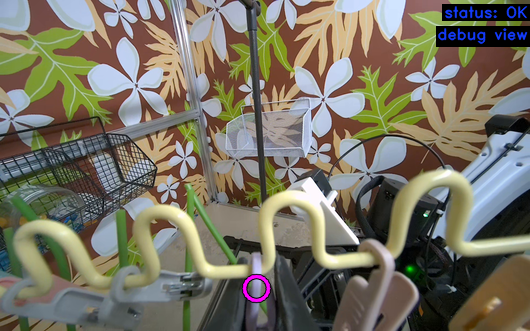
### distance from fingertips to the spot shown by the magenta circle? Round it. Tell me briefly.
The gap is 1 in.

